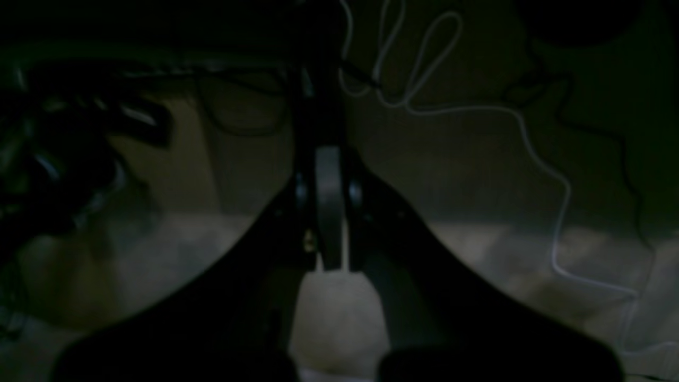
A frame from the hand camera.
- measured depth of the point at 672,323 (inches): 20.3
